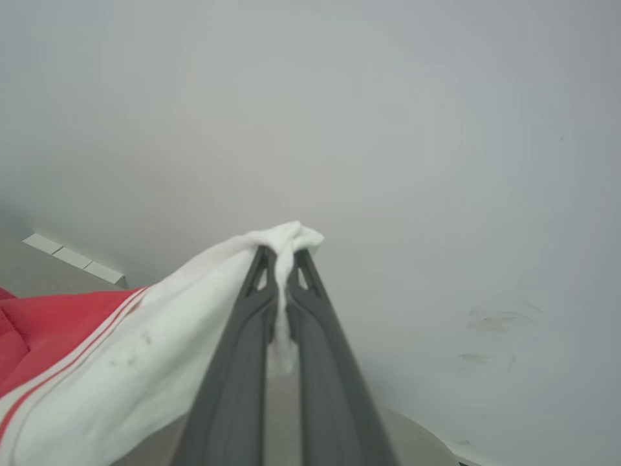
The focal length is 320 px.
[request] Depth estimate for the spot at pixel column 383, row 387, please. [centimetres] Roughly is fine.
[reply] 68
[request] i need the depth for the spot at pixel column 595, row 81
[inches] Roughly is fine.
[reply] 13
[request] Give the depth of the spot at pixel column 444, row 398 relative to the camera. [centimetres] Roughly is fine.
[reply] 66
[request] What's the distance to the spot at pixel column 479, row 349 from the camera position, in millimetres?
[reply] 573
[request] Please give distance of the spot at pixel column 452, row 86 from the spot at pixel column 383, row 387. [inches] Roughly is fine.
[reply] 23
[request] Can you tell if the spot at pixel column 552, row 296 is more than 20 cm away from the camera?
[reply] Yes.
